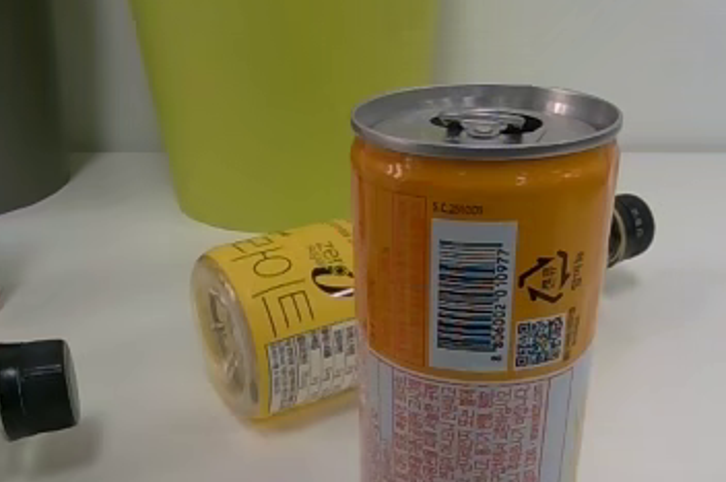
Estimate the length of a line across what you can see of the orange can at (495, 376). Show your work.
Real size ≈ 4.7 cm
Edges: (361, 376), (586, 376)
Size in the image = 586 - 361 = 225 px
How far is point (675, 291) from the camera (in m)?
0.393
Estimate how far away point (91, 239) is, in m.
0.469
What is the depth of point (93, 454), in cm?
28.8
